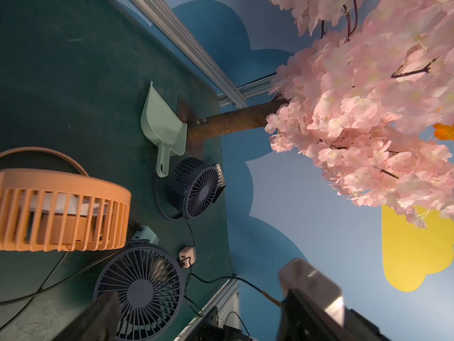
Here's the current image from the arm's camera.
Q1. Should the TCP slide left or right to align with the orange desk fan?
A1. left

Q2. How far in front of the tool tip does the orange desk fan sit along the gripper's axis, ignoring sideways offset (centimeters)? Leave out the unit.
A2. 7.4

